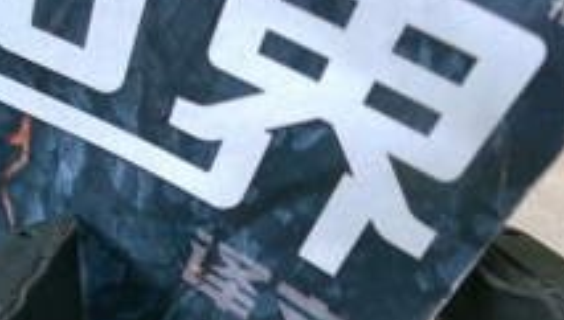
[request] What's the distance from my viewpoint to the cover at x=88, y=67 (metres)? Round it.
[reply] approx. 0.08 metres
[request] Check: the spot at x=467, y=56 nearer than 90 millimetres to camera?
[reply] yes
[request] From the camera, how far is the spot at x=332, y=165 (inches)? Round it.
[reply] approx. 3 inches
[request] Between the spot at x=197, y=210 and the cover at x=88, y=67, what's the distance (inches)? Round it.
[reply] approx. 1 inch
